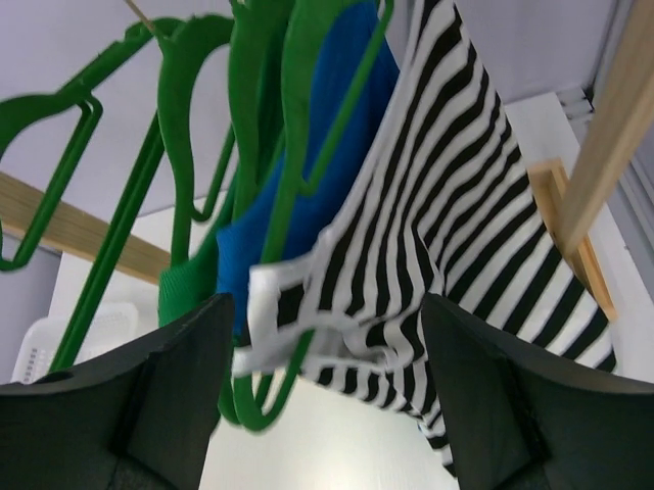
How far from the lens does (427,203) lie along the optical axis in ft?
1.353

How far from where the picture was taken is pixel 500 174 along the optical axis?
0.459 meters

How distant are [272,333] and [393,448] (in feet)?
1.366

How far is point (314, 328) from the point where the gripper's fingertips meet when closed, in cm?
10.8

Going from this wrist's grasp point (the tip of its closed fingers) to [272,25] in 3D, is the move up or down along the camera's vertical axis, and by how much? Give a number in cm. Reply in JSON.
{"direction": "up", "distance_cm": 14.2}

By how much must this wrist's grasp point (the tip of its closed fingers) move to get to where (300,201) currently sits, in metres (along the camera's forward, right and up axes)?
(0.102, -0.017, 0.049)

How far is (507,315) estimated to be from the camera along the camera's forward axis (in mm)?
502

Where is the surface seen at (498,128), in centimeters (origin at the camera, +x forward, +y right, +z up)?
(41.9, 17.6, 12.8)

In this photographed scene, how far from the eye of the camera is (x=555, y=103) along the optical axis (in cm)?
67.3

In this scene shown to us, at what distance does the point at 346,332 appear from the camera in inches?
11.31

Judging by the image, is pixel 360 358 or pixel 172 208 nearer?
pixel 360 358

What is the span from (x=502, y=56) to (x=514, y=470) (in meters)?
0.677

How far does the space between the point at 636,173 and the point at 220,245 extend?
0.651 m

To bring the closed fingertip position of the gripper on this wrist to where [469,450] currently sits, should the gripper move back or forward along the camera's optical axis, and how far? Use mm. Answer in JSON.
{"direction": "back", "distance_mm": 48}

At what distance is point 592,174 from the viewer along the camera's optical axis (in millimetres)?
368

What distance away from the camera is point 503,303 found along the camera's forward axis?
0.506 meters

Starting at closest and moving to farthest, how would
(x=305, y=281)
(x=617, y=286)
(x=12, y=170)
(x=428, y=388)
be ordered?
(x=305, y=281) → (x=428, y=388) → (x=617, y=286) → (x=12, y=170)

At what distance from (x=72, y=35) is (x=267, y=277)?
0.533 meters

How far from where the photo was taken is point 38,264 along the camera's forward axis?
0.939m

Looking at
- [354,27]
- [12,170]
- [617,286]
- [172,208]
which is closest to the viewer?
[354,27]

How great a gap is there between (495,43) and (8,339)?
108.5cm

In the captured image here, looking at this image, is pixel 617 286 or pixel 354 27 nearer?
pixel 354 27

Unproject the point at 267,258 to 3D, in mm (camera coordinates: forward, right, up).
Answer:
(215, -34, -5)

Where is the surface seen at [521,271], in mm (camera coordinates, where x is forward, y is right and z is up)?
(510, 244, -28)

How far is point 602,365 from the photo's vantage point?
18.74 inches

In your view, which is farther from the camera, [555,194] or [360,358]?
[555,194]

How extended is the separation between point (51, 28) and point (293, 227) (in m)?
0.506
